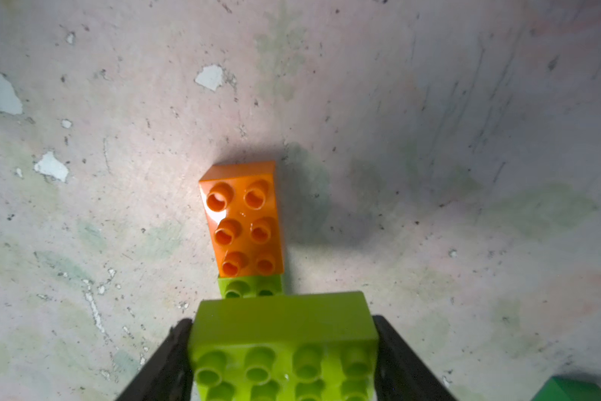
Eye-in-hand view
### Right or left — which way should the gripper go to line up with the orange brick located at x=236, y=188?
Left

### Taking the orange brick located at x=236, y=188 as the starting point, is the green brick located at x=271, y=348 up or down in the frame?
Down

